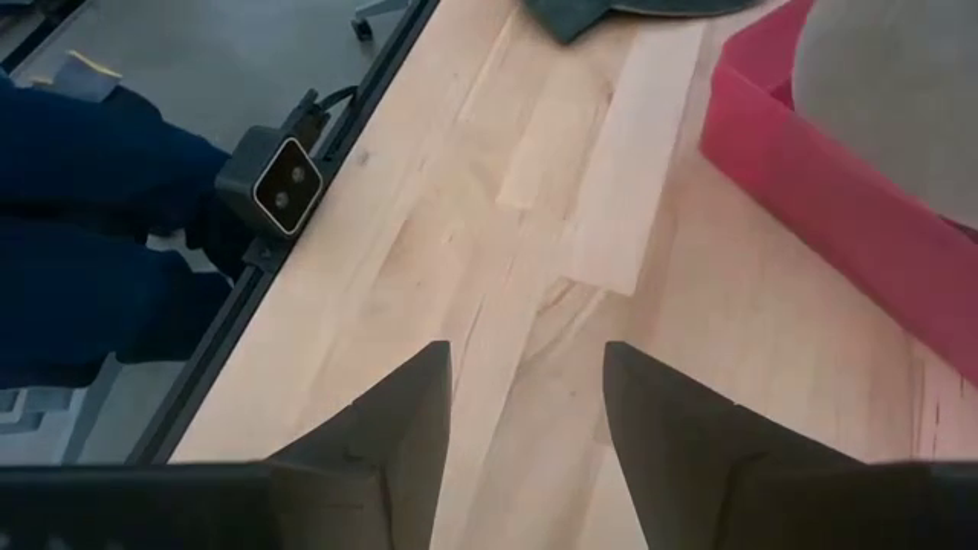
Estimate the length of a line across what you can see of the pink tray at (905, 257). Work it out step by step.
Real size: about 19.4 cm
Edge pixels: (732, 39), (949, 362)
Size in the image = sqrt((949 - 732)^2 + (362 - 39)^2) = 389 px
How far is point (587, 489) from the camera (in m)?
0.232
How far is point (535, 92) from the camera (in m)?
0.345
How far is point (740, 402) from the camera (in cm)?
24.4
